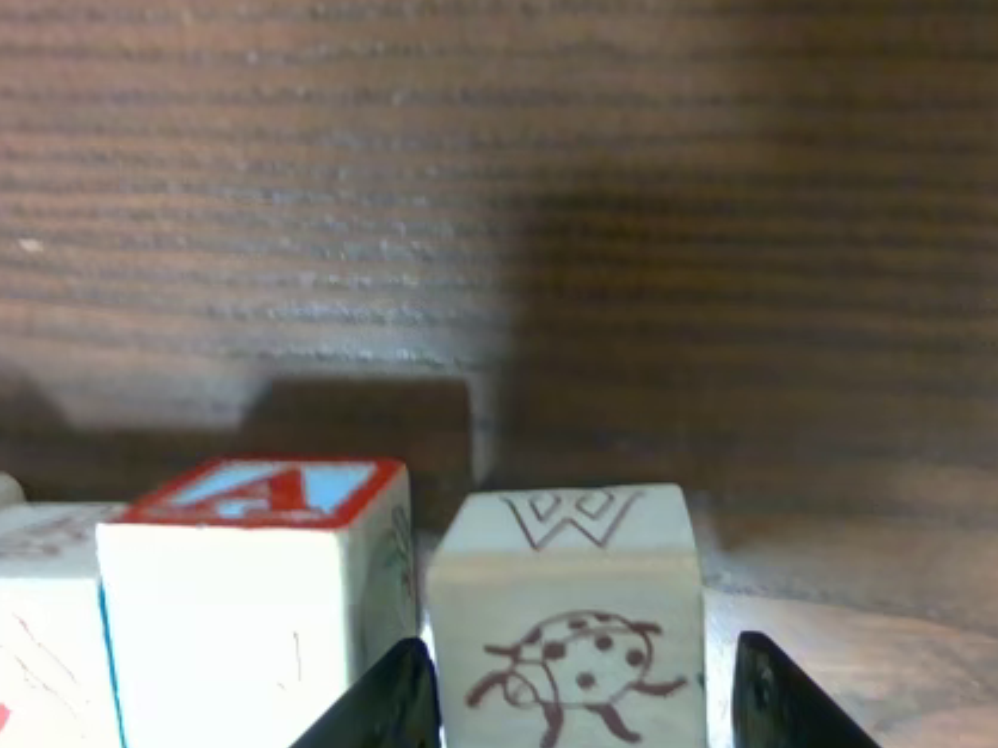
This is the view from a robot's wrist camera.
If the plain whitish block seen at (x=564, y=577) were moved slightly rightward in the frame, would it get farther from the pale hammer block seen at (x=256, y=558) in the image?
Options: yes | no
yes
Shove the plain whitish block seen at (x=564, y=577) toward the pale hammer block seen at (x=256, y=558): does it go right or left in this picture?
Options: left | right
left
